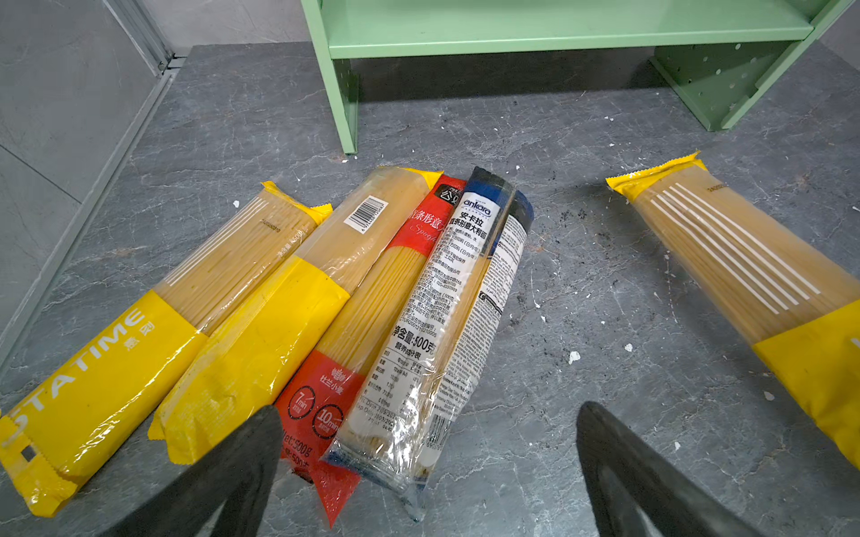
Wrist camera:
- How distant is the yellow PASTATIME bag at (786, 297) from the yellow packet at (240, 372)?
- I get 39.4 centimeters.
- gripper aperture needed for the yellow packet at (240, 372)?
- Looks like 6.5 centimeters.
